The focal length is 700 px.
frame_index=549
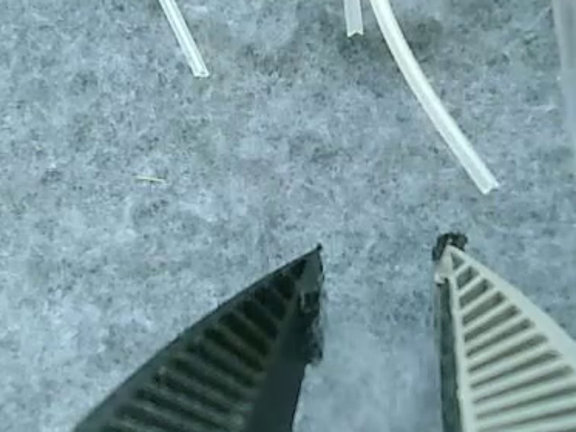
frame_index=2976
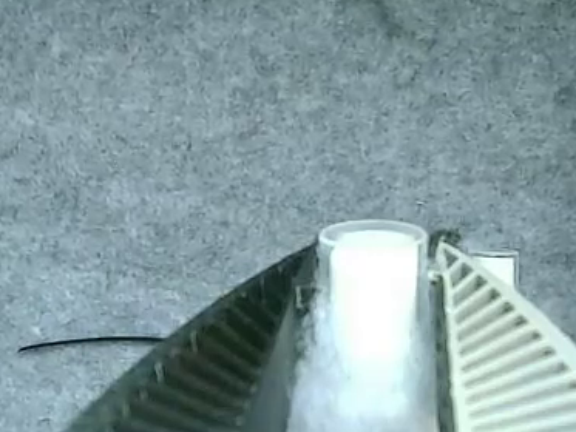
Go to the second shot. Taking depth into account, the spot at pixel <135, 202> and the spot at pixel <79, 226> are 2.3 cm apart.
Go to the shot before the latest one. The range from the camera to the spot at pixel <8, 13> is 16.7 cm.
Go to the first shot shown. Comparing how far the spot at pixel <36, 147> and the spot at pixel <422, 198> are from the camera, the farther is the spot at pixel <36, 147>.
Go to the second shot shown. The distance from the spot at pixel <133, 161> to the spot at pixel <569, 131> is 15.9 cm.
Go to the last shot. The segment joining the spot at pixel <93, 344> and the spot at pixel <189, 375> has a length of 18.4 cm.
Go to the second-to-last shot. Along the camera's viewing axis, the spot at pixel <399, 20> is 13.2 cm out.
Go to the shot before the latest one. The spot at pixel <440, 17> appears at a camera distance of 12.9 cm.
